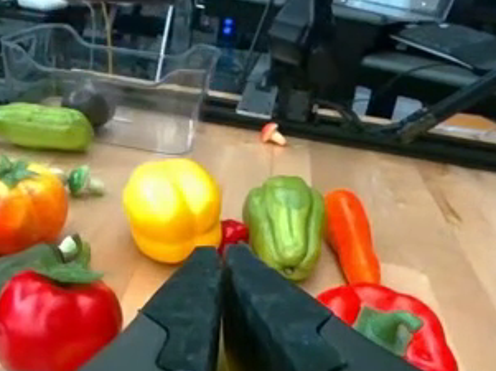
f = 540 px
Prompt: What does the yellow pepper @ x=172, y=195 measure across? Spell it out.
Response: Seven centimetres

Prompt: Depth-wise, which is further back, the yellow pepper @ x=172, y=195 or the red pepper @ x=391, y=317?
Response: The yellow pepper

